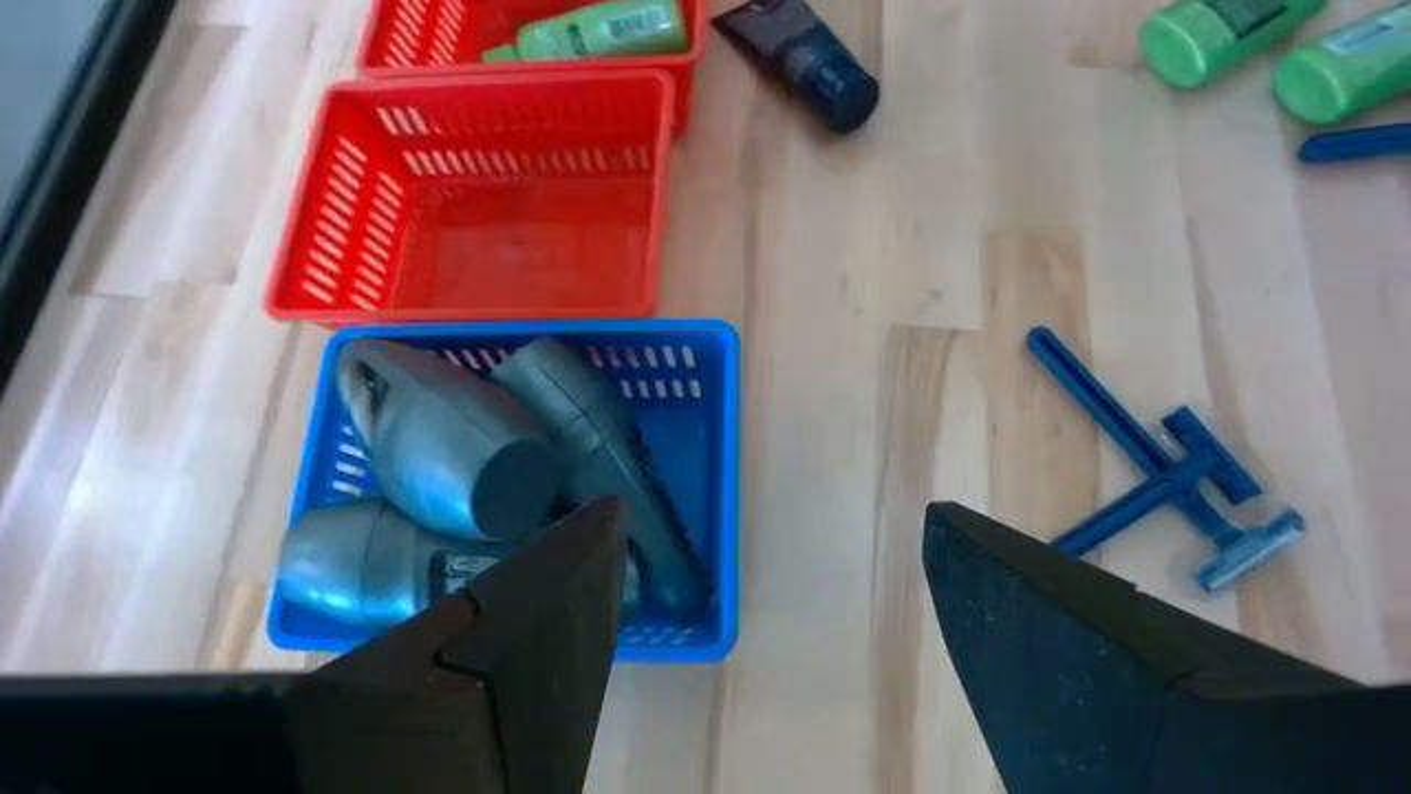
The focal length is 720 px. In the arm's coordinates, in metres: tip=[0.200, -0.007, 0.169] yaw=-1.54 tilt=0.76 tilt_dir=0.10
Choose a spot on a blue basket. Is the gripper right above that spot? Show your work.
Blue basket: at (669, 360)
Spot straight below the gripper: (771, 642)
Error right in the picture ≈ -0.037 m
Error up in the picture ≈ 0.101 m
Picture right, in the arm's axes = (cos(yaw), sin(yaw)) = (cos(-1.54), sin(-1.54)) = (0.031, -1.000)
Picture up, in the arm's axes = (-sin(yaw), cos(yaw)) = (1.000, 0.031)
Move = error right * picture right + error up * picture up = -0.037 * (0.031, -1.000) + 0.101 * (1.000, 0.031) = (0.100, 0.040) m
New position = tip + move = (0.200, -0.007) + (0.100, 0.040) = (0.300, 0.033) m
Length of the move = sqrt(0.100^2 + 0.040^2) = 0.108 m
Lined up (within 0.02 m)? 0.108 >= 0.02, so no
